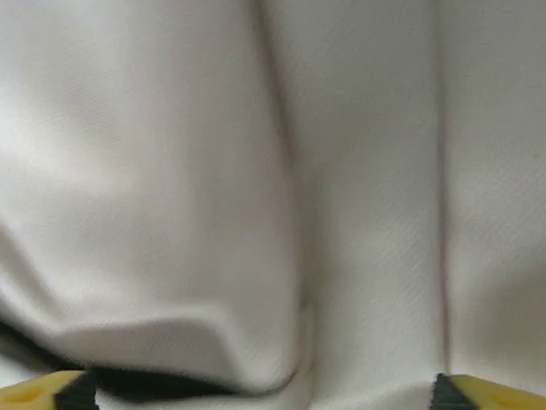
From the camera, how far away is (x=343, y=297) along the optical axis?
105 millimetres

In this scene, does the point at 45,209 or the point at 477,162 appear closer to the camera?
the point at 477,162

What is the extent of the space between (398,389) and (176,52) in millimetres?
83

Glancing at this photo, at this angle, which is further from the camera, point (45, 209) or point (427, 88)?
point (45, 209)

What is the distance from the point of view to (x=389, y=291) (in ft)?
0.327

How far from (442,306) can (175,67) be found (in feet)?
0.228

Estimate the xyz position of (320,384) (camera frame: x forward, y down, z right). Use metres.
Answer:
(0.112, 0.042, 0.011)

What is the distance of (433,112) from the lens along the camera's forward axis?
0.288ft

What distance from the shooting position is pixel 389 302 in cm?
10.0

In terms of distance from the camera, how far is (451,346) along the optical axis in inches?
3.92

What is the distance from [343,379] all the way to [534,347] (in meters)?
0.040

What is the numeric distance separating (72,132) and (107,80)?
1.9 centimetres

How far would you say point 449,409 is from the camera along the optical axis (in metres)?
0.086

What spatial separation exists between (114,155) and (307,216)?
4.3 cm

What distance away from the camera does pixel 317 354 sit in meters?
0.111

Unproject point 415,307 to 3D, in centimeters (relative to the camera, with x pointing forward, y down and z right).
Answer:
(9.8, 2.1, 2.9)

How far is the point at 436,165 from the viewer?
0.090 metres

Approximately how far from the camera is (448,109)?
3.43 inches

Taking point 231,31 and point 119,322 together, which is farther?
point 119,322

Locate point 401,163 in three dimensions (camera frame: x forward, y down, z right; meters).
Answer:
(0.092, -0.008, 0.024)

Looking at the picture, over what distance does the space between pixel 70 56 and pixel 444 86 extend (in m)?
0.073
